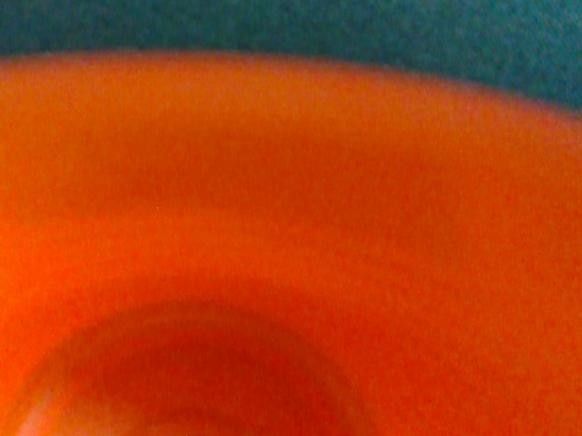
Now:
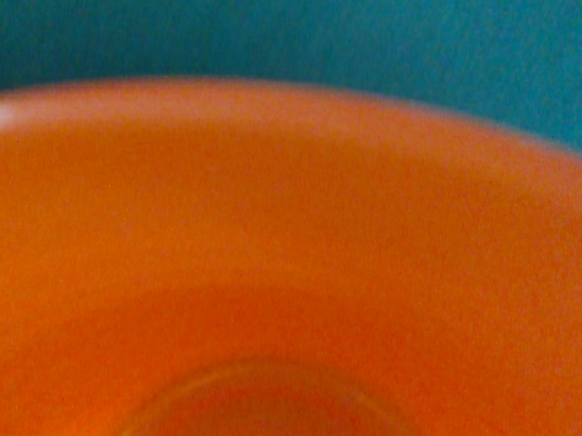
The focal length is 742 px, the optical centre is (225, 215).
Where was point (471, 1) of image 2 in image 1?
out of view
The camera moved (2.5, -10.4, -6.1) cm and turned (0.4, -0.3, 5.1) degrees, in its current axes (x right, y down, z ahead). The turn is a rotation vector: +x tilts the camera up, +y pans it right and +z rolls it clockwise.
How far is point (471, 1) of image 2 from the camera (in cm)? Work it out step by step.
In image 1: out of view, so can't triangulate
Depth by eye ≈ 16.2 cm
